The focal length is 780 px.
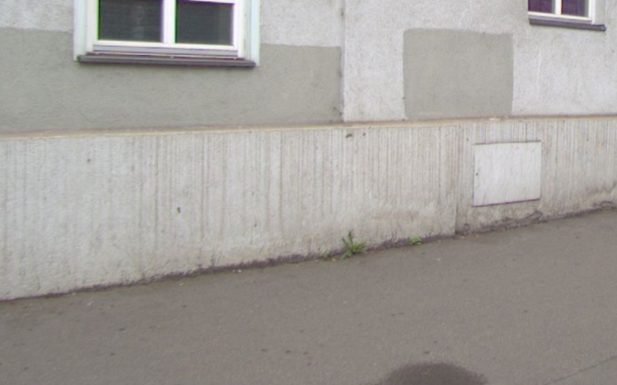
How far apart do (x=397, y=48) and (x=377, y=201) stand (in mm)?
1191

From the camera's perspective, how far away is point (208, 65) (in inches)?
219

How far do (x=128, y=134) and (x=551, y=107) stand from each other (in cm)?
391

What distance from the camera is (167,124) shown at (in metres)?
5.50

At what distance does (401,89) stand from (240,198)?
1603 millimetres

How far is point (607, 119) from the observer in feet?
24.3

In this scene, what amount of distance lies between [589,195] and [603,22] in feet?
5.46

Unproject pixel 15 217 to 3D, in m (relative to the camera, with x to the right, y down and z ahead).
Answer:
(-1.64, 0.11, 4.98)

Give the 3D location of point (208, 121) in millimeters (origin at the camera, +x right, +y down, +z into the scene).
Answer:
(-668, -477, 5616)

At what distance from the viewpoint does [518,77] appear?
22.7 feet

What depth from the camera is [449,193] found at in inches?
254

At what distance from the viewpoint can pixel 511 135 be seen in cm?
679

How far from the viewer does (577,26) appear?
7208mm

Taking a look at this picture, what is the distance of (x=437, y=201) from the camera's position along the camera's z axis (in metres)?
6.40

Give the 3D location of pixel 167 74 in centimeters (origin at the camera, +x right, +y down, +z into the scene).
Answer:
(-92, -77, 545)

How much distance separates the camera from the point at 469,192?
6629 millimetres
